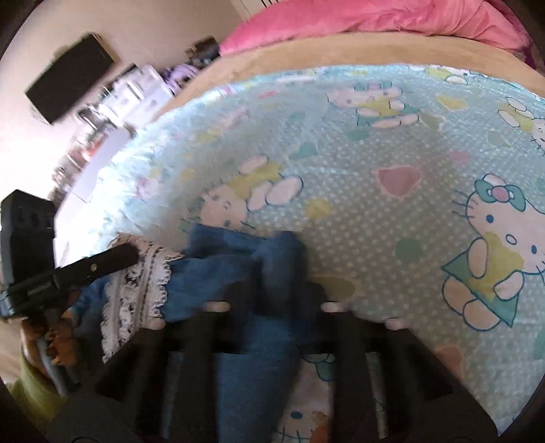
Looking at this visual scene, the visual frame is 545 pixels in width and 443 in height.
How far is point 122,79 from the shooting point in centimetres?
104.1

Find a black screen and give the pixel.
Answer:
[68, 78]

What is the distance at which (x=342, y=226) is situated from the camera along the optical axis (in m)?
0.131

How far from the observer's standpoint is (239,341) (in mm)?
68

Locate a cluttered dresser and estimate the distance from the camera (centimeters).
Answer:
(112, 112), 107.6 centimeters

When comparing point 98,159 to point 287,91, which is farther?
point 98,159

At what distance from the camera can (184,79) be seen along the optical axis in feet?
4.529

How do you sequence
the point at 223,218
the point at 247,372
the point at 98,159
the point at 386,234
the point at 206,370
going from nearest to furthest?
the point at 206,370
the point at 247,372
the point at 386,234
the point at 223,218
the point at 98,159

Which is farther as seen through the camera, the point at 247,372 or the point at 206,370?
the point at 247,372

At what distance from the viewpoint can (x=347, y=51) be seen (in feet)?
0.991

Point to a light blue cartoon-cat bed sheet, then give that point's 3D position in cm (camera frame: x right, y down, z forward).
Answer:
(392, 153), at (9.5, -5.0, 14.1)

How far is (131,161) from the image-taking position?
1.663ft

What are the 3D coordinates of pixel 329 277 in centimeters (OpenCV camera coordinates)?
(3.4, 3.5, 11.6)

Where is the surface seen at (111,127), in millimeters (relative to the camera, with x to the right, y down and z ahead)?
(-1197, -670, 1111)

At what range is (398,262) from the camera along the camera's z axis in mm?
102

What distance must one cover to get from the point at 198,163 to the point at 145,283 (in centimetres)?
18.7

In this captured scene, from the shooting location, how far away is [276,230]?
15.2cm

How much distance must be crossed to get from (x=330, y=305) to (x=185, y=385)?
0.064m

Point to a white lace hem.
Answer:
(136, 300)

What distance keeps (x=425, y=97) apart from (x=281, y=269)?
0.745 ft

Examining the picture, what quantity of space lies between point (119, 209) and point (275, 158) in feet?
1.187
